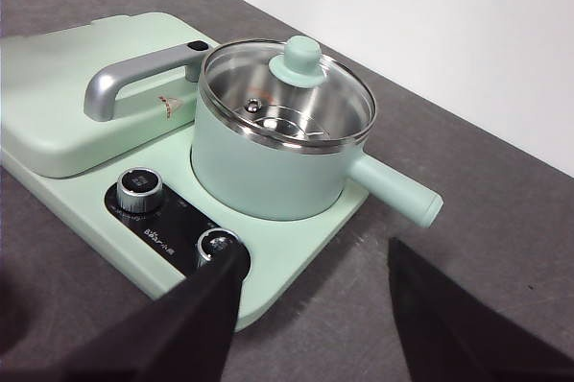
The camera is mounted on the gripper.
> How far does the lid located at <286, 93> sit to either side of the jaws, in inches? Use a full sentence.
Measured left/right from the fingertips, the lid located at <286, 93> sits 1 inch to the left.
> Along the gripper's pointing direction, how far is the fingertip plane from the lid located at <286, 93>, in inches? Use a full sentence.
The fingertips would draw level with the lid located at <286, 93> after a forward move of 12 inches.
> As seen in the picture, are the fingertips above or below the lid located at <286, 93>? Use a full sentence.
The fingertips appear below the lid located at <286, 93> in the picture.
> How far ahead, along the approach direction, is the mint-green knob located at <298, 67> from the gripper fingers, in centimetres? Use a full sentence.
The forward offset of the mint-green knob located at <298, 67> from the gripper's fingertips along the tool axis is 26 centimetres.
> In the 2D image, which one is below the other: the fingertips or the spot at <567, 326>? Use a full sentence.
The spot at <567, 326> appears below the fingertips in the 2D image.
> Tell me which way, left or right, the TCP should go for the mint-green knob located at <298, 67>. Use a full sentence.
With respect to the fingers, the mint-green knob located at <298, 67> is located on the left.
